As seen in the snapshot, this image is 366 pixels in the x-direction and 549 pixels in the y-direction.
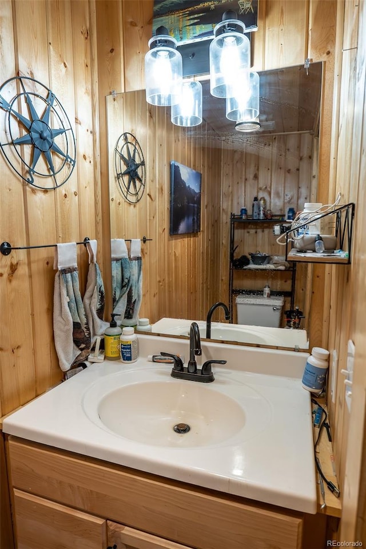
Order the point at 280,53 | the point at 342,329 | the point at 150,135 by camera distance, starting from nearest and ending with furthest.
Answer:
the point at 342,329 → the point at 280,53 → the point at 150,135

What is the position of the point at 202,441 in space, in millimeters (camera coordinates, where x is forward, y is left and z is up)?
(1060, -60, -528)

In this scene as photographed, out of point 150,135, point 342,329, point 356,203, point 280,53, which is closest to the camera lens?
point 356,203

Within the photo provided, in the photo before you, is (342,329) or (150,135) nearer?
(342,329)

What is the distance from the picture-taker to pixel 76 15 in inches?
51.6

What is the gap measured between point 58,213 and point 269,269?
82cm

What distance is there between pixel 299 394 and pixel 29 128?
1239 millimetres

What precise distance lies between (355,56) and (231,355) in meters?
1.00

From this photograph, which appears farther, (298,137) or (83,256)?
(83,256)

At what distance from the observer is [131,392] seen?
1208 millimetres

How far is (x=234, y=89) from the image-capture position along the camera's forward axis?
48.6 inches

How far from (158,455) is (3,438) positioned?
0.52m

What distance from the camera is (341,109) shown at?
39.4 inches

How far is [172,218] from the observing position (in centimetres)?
146

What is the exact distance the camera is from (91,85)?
1.41 meters

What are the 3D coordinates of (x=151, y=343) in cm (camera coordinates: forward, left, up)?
(143, 13, -30)

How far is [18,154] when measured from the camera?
3.43ft

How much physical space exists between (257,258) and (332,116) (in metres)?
0.55

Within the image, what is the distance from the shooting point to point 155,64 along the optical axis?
4.22 ft

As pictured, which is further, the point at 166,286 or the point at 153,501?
the point at 166,286

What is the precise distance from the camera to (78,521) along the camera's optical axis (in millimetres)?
922

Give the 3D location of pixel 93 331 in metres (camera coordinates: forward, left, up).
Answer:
(1.44, 0.38, -0.25)

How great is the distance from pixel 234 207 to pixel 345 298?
2.14 ft
